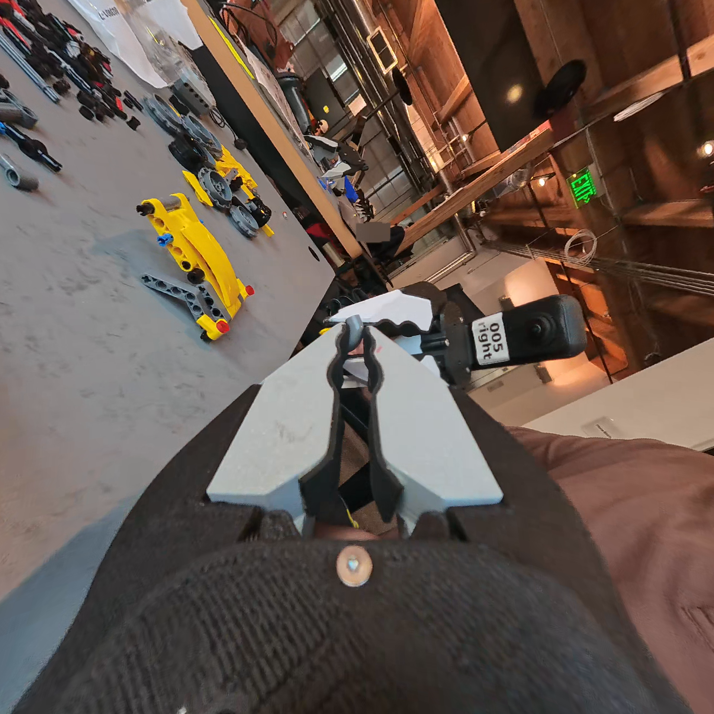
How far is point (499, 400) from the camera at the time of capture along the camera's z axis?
15.543 feet

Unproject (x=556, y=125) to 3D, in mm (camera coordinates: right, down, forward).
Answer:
(2151, -2487, 3223)

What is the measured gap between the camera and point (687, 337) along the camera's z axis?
10.984ft

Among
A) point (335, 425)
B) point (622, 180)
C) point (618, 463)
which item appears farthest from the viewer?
point (622, 180)

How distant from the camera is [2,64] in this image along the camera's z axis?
0.17 metres

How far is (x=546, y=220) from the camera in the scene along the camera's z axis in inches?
184.58

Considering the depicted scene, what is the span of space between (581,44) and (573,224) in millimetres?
1842

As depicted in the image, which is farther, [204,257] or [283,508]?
[204,257]

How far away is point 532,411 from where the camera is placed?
4.28 meters

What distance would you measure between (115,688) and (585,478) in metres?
0.35

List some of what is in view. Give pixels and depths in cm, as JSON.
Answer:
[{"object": "yellow assembly", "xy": [197, 262], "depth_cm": 18.5}, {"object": "table", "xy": [97, 367], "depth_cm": 12.7}]

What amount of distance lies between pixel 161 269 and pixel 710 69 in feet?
11.76

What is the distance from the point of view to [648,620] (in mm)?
171

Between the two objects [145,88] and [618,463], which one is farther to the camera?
[145,88]

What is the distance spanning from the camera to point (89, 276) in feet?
0.48

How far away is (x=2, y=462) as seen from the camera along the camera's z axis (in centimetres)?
8.9

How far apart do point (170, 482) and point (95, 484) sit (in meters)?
0.07

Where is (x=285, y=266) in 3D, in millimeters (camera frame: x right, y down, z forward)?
(-98, -123, 408)
